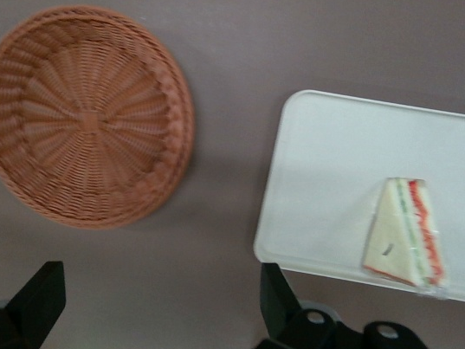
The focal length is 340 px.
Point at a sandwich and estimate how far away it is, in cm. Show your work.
Location: (403, 232)
Endpoints: (402, 281), (412, 180)
Size in pixels = √((412 − 402)² + (281 − 180)²) = 101 px
Actual size ≈ 13.8 cm
Depth = focal length × actual size ÷ size in pixels = 340 × 13.8 ÷ 101 = 46.5 cm
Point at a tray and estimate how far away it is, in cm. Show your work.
Location: (326, 164)
Endpoints: (357, 280), (388, 103)
Size in pixels = √((388 − 357)² + (280 − 103)²) = 180 px
Actual size ≈ 26.7 cm
Depth = focal length × actual size ÷ size in pixels = 340 × 26.7 ÷ 180 = 50.4 cm
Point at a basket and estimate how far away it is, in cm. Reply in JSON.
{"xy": [87, 116], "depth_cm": 47.9}
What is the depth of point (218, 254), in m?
0.522
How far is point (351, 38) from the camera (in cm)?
44.1
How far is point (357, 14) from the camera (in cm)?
43.4
